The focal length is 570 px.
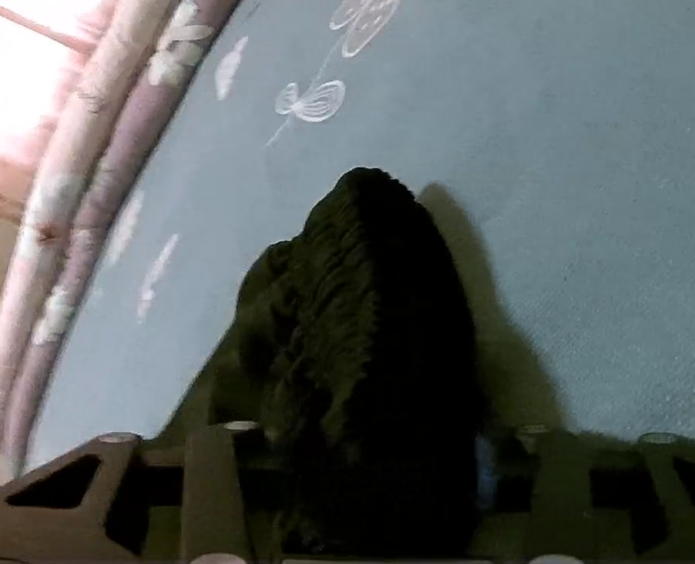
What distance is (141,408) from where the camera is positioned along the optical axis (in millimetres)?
464

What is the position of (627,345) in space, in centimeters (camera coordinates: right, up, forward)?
(6.4, -1.5, 12.0)

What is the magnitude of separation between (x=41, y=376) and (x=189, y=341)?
1157mm

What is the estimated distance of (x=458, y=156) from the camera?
8.07 inches

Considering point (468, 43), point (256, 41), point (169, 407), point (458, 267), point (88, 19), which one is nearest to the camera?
point (458, 267)

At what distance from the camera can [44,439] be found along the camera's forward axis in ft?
3.504

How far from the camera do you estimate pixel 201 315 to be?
404 mm

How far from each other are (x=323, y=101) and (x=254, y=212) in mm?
87

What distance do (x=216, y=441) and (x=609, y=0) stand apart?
17.7cm

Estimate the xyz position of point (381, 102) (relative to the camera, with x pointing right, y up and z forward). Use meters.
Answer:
(0.016, 0.090, 0.277)

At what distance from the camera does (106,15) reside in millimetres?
2119

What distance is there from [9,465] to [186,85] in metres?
1.325

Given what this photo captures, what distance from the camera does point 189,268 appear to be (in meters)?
0.471

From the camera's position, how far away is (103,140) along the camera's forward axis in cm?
102.7

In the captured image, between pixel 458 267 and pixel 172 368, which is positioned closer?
pixel 458 267

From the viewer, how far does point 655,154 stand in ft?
0.425

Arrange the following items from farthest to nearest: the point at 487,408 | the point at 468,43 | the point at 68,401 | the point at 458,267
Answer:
1. the point at 68,401
2. the point at 468,43
3. the point at 458,267
4. the point at 487,408

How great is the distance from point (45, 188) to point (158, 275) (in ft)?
2.278

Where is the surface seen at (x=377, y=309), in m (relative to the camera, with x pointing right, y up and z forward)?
(0.006, -0.006, 0.126)

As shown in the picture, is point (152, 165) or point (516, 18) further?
point (152, 165)

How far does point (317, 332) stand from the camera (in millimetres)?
139

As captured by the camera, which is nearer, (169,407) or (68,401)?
(169,407)

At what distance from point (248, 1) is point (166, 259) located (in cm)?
46.7
